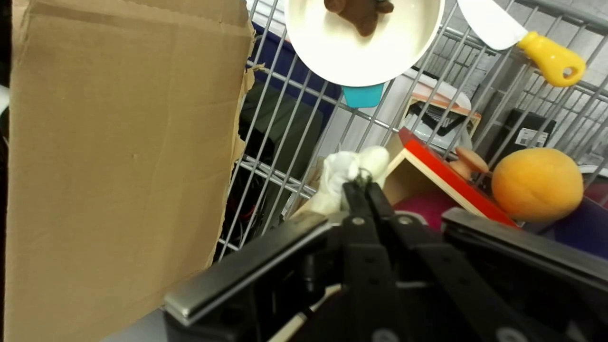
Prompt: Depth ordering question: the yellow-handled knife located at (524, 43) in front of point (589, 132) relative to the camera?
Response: Yes

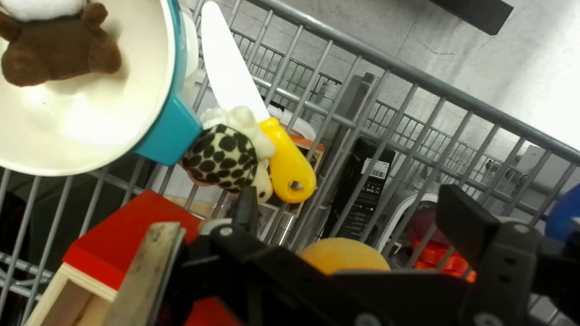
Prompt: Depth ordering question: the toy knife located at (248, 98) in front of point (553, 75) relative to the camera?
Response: Yes

